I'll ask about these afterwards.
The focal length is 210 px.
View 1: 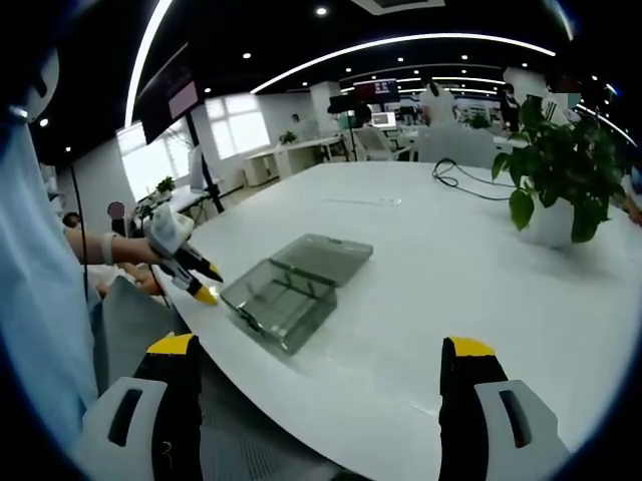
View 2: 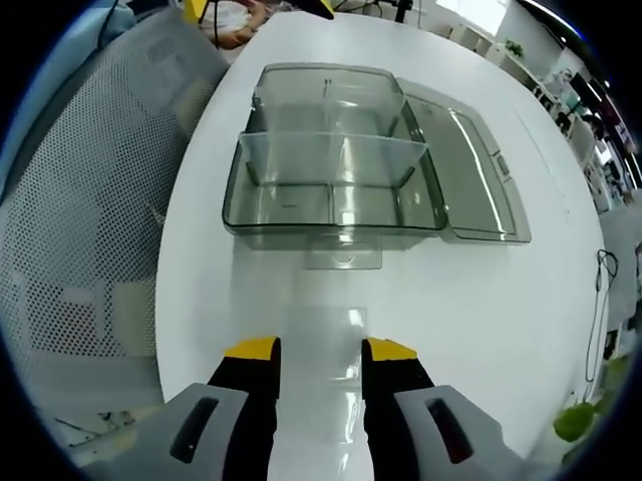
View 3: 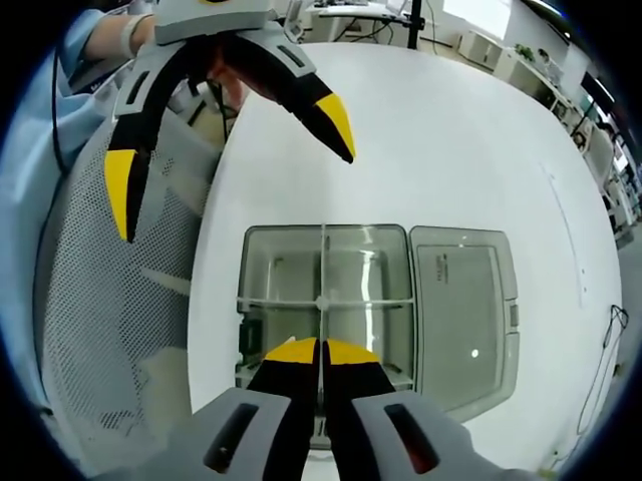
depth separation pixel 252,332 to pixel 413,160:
3.4 in
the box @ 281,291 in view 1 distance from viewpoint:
14.4 in
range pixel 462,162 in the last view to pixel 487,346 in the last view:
8.5 in
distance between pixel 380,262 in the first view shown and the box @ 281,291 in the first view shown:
7.4 in
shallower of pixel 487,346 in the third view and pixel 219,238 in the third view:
pixel 487,346 in the third view
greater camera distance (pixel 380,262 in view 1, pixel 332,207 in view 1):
pixel 332,207 in view 1
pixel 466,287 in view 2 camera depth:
5.3 in
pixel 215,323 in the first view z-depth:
12.7 in
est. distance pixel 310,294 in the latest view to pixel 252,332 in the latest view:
2.3 in
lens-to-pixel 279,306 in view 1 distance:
13.1 in
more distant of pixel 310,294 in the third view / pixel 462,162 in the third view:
pixel 462,162 in the third view
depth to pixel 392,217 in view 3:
7.6 in
